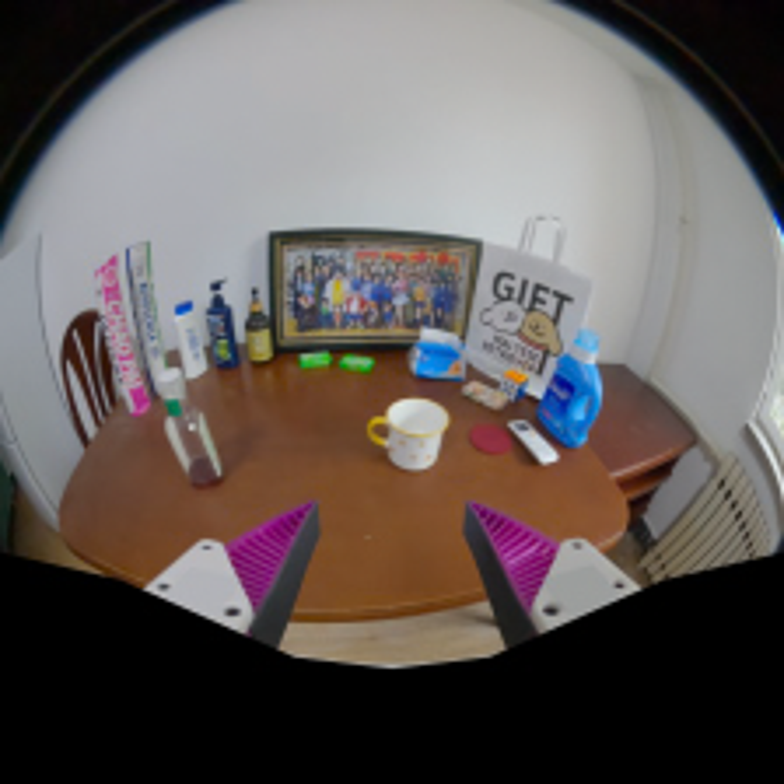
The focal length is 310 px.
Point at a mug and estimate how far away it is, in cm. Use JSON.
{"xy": [407, 446], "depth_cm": 48.7}
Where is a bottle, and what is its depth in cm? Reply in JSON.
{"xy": [568, 404], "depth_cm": 56.4}
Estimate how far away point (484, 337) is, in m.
0.782
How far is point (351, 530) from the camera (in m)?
0.401
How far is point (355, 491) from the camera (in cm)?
46.1
